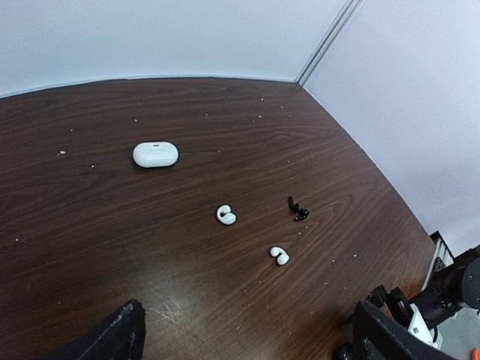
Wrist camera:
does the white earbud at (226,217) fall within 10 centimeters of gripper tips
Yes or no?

No.

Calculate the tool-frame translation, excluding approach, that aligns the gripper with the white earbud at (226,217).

Left by 3.1 centimeters, down by 9.0 centimeters.

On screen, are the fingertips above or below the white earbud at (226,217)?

Below.

